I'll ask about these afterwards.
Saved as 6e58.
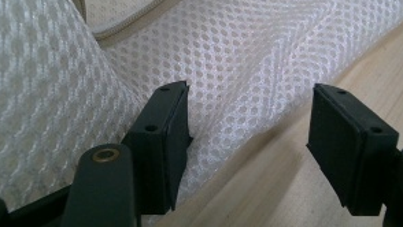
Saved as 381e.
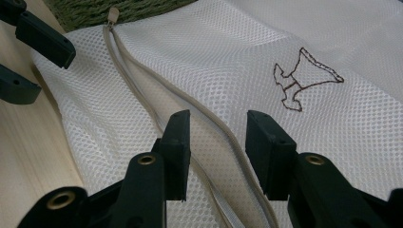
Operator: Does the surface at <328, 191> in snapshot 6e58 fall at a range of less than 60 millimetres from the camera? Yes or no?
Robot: No.
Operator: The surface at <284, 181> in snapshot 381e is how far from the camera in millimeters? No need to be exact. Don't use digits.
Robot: Seventy-five millimetres.
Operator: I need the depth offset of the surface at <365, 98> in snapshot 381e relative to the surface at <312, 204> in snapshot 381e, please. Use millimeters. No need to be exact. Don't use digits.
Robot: One hundred thirty-five millimetres.
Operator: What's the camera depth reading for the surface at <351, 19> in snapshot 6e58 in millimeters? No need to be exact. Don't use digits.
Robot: One hundred twenty-three millimetres.
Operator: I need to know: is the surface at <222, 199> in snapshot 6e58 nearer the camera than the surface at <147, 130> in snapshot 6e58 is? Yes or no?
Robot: No.
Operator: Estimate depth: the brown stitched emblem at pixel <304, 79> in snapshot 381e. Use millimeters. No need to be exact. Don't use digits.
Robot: One hundred ninety-three millimetres.
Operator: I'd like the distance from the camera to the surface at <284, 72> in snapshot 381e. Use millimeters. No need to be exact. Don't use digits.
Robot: One hundred eighty-six millimetres.
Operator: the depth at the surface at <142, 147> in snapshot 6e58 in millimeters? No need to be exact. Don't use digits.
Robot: Sixty-six millimetres.
